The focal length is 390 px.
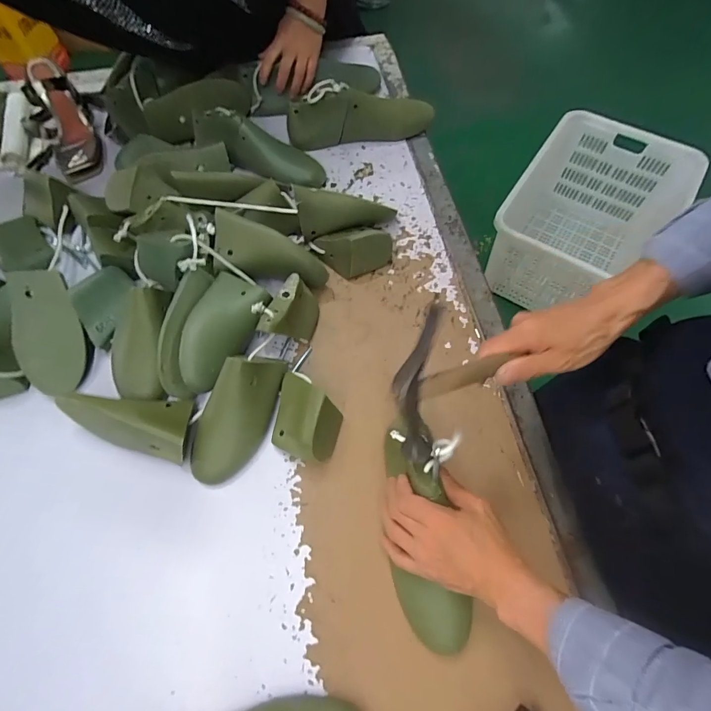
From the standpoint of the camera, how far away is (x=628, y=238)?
55.67 inches

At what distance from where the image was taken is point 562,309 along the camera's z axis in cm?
36.8

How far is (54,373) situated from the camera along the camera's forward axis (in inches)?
20.62

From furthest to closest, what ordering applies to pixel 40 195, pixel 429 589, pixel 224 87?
pixel 224 87 > pixel 40 195 > pixel 429 589

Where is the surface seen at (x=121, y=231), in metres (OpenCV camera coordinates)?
(-0.339, -0.179, 0.569)

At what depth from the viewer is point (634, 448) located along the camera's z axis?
0.337m

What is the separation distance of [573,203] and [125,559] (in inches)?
71.59

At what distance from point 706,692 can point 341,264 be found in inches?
21.33

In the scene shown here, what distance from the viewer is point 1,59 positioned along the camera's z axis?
1848 mm

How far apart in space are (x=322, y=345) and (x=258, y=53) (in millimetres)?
569

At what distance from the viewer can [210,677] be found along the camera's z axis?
0.404m

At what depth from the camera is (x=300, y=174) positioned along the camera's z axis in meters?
0.675

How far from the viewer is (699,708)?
0.739ft

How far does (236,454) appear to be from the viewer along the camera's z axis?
1.548ft

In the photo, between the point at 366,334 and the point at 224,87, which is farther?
the point at 224,87

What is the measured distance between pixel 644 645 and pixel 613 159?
5.258 ft

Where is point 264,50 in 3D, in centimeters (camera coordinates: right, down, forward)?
(-16.4, -55.0, 71.0)

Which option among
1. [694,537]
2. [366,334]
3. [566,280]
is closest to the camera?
[694,537]

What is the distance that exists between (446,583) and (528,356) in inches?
9.04

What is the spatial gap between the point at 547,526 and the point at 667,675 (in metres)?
0.218

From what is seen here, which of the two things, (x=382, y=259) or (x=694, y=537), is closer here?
(x=694, y=537)

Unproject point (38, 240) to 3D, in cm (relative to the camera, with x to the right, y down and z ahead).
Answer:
(-49.9, -18.0, 61.8)

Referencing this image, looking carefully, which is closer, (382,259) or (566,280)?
(382,259)
